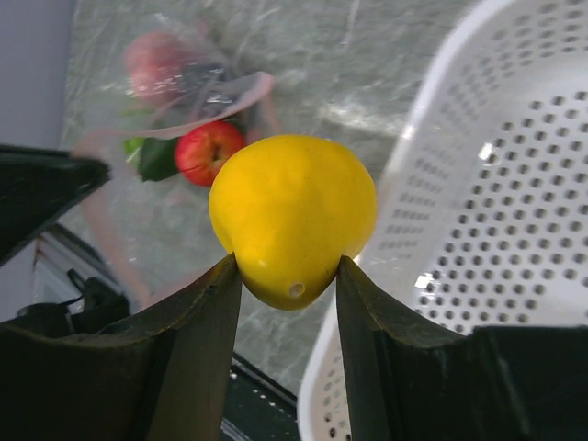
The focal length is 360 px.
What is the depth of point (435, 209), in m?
0.268
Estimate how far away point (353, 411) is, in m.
0.102
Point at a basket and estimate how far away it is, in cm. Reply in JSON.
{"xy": [479, 243], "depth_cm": 26.4}
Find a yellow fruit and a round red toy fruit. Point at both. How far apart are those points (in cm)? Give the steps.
Yellow fruit: at (292, 197), depth ≈ 13.5 cm
Round red toy fruit: at (205, 149), depth ≈ 32.0 cm
Offset across the image ≈ 9.8 cm
Depth offset = 32.0 - 13.5 = 18.5 cm
Distance = sqrt(offset across the image^2 + depth offset^2) = sqrt(9.8^2 + 18.5^2) = 20.9 cm
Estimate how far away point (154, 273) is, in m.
0.488
